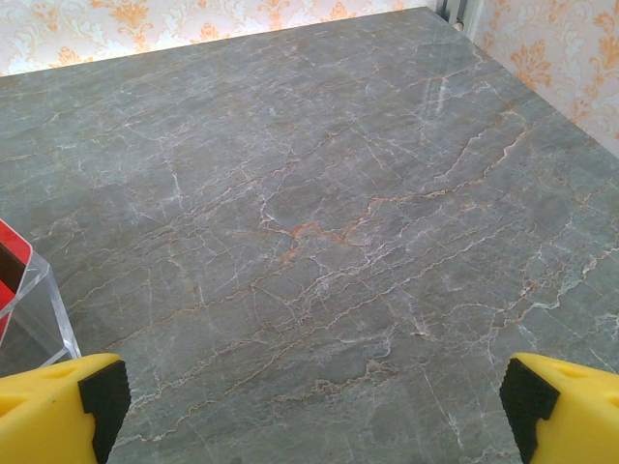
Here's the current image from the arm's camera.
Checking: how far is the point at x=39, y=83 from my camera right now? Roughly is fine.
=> about 33cm
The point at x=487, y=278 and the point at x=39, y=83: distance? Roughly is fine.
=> about 39cm
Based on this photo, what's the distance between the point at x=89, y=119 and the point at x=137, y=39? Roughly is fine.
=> about 14cm
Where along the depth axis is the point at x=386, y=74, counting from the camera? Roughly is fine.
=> about 31cm
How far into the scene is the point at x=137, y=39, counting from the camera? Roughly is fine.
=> about 37cm
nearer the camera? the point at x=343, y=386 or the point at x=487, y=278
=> the point at x=343, y=386
